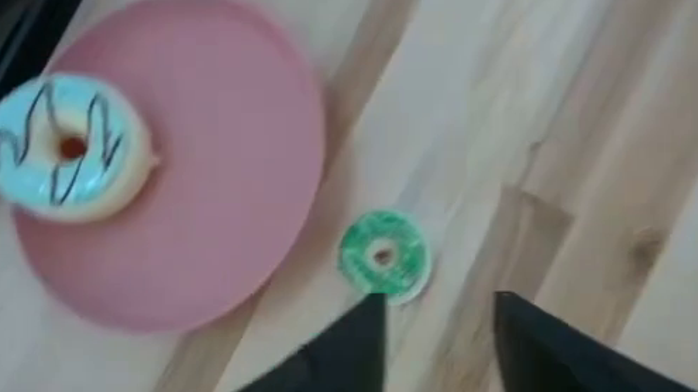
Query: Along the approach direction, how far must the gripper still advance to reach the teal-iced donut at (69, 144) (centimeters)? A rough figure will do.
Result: 16 cm
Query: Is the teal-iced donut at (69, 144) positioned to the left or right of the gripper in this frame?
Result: Left
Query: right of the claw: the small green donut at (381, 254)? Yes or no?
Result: No
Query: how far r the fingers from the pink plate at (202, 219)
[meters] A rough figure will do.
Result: 0.20 m
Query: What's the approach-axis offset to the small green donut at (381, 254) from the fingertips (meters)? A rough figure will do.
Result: 0.12 m
